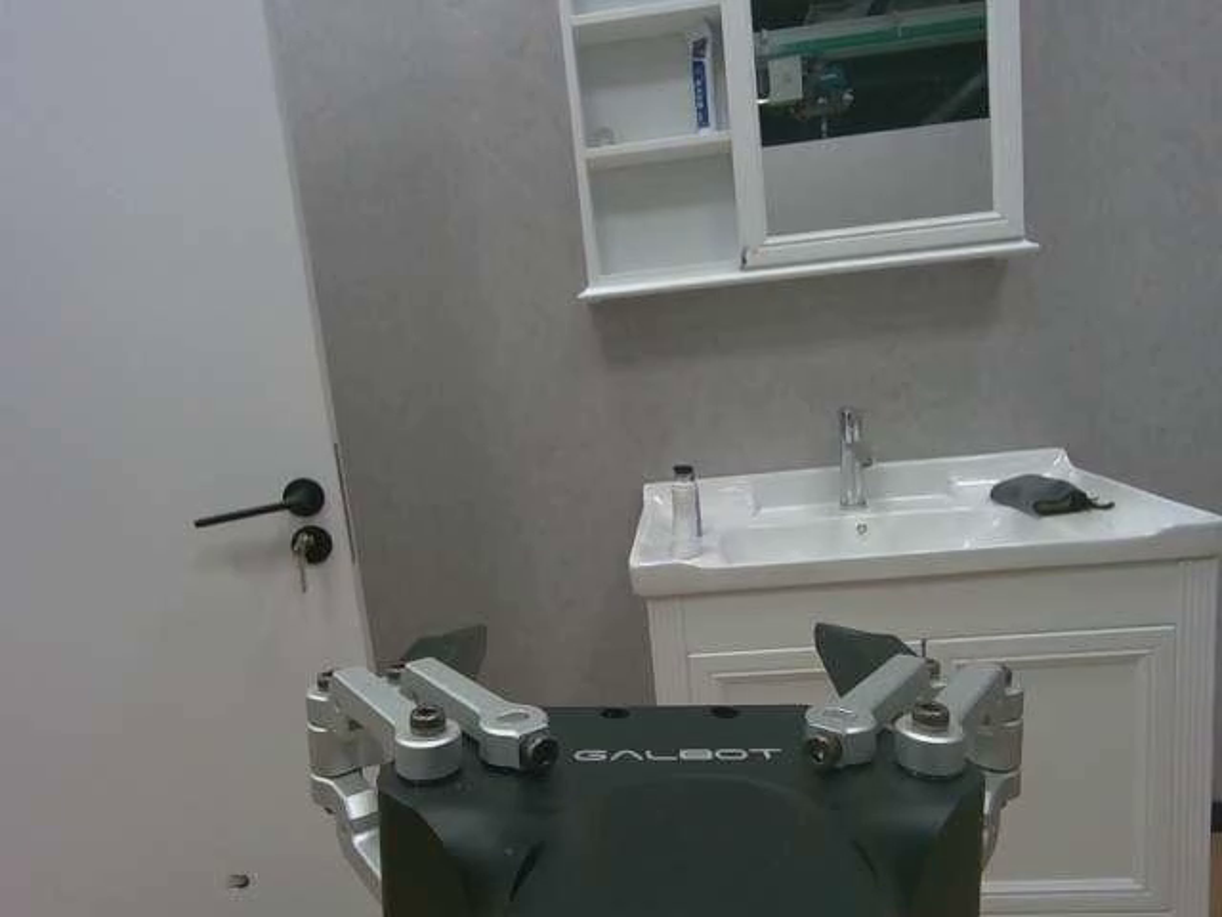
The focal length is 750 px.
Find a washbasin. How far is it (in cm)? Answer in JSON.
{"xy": [917, 535], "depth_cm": 135.9}
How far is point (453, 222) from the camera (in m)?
1.464
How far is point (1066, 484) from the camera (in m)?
1.244
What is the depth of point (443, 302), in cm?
149.4
